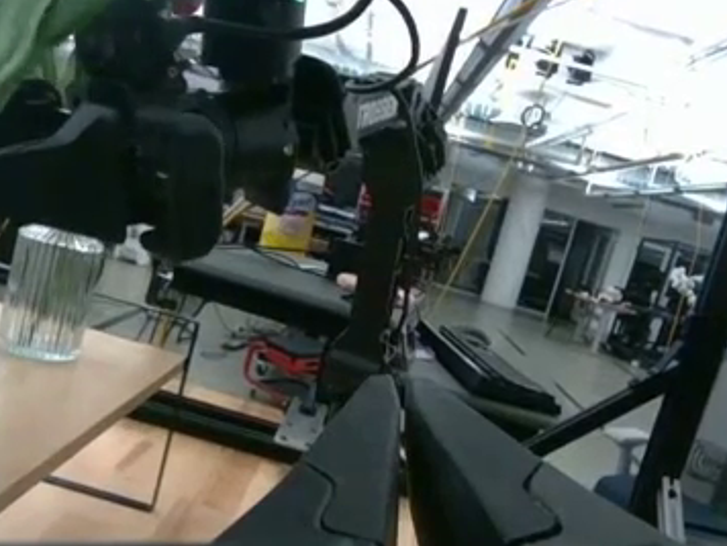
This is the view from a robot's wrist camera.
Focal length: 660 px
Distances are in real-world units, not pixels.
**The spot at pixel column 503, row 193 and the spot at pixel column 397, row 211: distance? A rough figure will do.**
~378 cm.

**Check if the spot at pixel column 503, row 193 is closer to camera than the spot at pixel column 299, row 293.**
No.

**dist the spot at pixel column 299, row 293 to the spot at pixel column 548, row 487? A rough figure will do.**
~109 cm.

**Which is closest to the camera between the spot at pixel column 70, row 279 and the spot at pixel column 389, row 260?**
The spot at pixel column 70, row 279.

